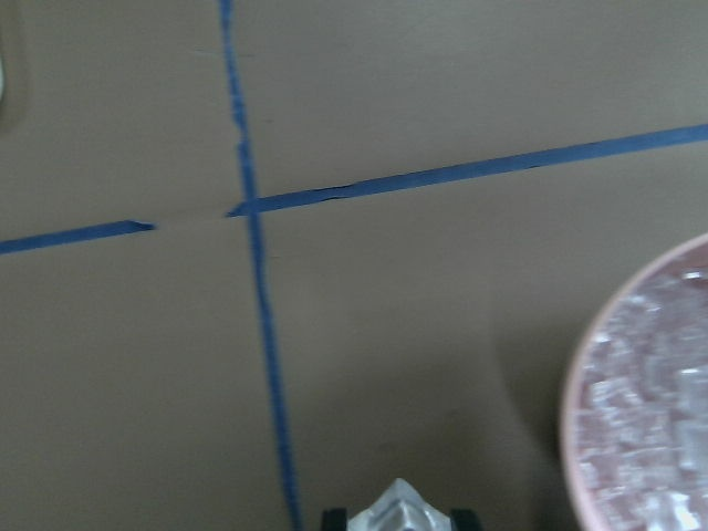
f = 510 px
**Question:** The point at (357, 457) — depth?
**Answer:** 0.339m

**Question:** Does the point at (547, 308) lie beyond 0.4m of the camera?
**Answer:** no

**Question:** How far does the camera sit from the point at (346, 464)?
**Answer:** 0.340m

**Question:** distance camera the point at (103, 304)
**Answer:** 0.373m

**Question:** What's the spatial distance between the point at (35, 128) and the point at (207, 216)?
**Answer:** 0.156m

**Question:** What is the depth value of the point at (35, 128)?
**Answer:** 0.388m

